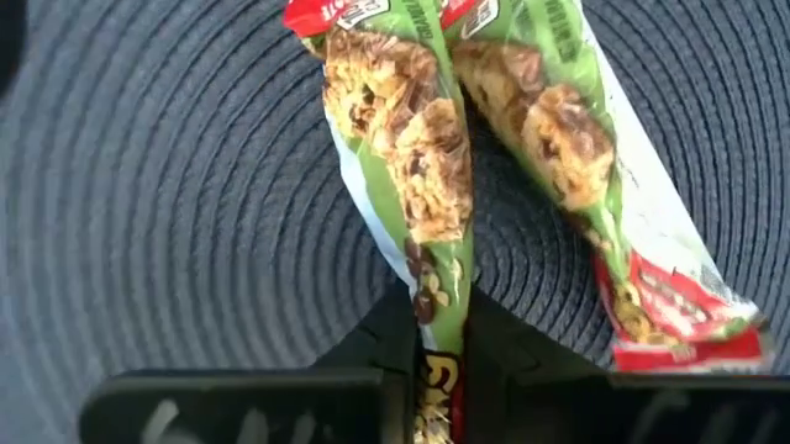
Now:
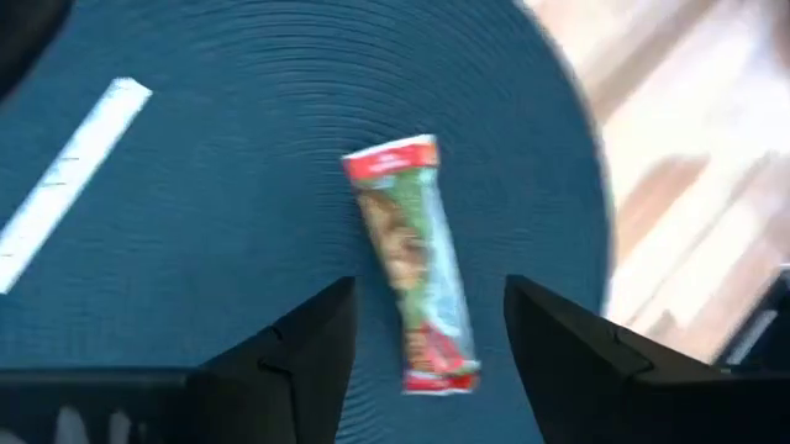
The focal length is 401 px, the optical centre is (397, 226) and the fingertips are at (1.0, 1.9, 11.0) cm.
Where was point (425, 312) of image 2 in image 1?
[628, 240]
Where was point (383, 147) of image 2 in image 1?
out of view
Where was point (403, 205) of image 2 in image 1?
[534, 44]
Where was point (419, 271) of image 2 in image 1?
[600, 167]
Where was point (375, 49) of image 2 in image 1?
out of view
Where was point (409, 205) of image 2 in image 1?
[546, 41]
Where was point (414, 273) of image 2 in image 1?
[590, 173]
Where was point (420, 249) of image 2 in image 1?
[591, 123]
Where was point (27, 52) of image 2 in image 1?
out of view
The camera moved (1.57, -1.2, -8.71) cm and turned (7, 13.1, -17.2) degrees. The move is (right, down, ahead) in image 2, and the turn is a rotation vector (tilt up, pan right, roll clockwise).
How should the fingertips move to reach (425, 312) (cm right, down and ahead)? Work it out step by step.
Match in image 1: (628, 240)
Lens distortion: small
Without the rotation = (628, 240) rotated by (-7, -13.1, 17.2) degrees = (503, 335)
Shift in x = 503 - 425 = 78 px
Pixels from centre = 503 - 397 = 106 px
Depth = (focal length * move right - pixels from centre * move ahead) / shift = (401 * 1.57 - 106 * (-8.71)) / 78 = (629.57 - (-923.26)) / 78 = 1552.83 / 78 = 19.9 cm
Right of the camera = (x - centre x) * depth / focal length = (425 - 397) * 19.9 / 401 = 1.4 cm
Down from the camera = (y - centre y) * depth / focal length = (312 - 226) * 19.9 / 401 = 4.3 cm
Offset = (right, down, depth) - fingertips = (1.4, 4.3, 19.9) - (1.0, 1.9, 11.0) = (0.4, 2.4, 8.9) cm
If I closed now, would that point be between the fingertips? no
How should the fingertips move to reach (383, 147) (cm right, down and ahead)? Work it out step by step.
Match in image 1: out of view, so can't triangulate
Estimated depth: about 18.5 cm
Right of the camera = (x - centre x) * depth / focal length = (383 - 397) * 18.5 / 401 = -0.6 cm
Down from the camera = (y - centre y) * depth / focal length = (147 - 226) * 18.5 / 401 = -3.6 cm
Offset = (right, down, depth) - fingertips = (-0.6, -3.6, 18.5) - (1.0, 1.9, 11.0) = (-1.6, -5.5, 7.5) cm
If I closed now, would that point be between the fingertips? no
